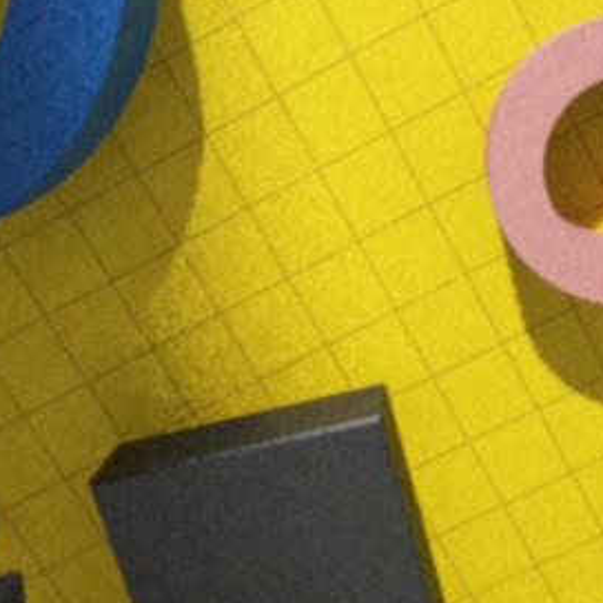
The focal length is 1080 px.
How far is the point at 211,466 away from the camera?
209 millimetres

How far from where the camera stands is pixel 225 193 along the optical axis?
218 millimetres

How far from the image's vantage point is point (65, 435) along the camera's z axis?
9.25 inches

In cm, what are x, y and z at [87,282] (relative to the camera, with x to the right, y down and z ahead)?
(-4.3, -0.4, 22.6)

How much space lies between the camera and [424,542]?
0.730 feet

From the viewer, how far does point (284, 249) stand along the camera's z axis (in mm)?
219

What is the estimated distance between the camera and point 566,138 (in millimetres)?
206

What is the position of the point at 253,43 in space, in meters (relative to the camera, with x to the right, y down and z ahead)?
(-0.009, -0.049, 0.210)

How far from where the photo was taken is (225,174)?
217 millimetres

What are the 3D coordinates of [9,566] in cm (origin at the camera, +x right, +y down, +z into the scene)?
(-6.4, 5.8, 24.4)

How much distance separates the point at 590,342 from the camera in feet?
0.706

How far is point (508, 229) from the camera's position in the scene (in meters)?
0.193
